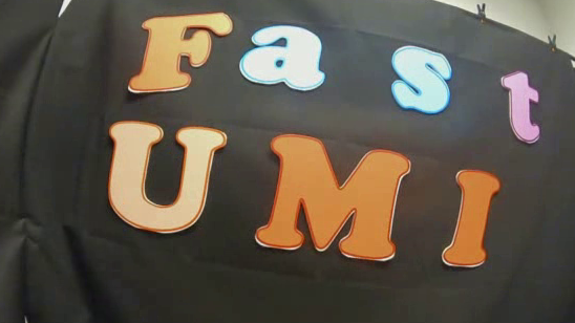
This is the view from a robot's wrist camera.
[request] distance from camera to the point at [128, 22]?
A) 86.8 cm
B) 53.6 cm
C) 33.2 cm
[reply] A)
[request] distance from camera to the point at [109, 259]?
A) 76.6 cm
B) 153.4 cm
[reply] A)
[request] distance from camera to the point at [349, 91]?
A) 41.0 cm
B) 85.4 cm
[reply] B)
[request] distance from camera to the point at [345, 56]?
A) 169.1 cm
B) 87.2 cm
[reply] B)
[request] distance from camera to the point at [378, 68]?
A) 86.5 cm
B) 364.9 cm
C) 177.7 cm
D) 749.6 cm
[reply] A)
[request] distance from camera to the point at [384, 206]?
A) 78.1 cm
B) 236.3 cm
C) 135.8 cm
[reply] A)
